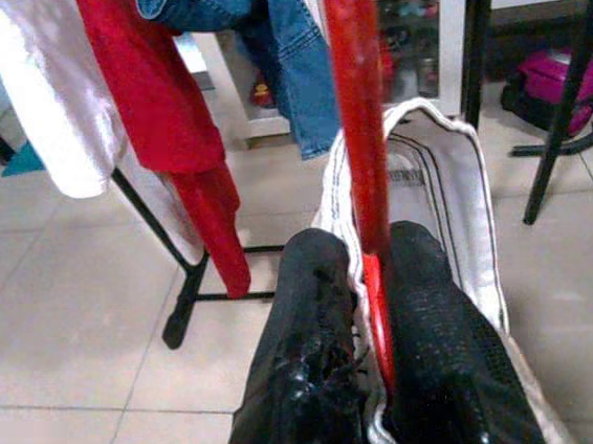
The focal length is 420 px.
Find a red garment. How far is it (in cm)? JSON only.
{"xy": [159, 141], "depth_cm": 56.4}
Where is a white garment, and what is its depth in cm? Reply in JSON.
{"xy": [49, 70], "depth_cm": 49.4}
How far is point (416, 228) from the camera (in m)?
0.085
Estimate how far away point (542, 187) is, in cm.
93.3
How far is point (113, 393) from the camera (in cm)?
88.4
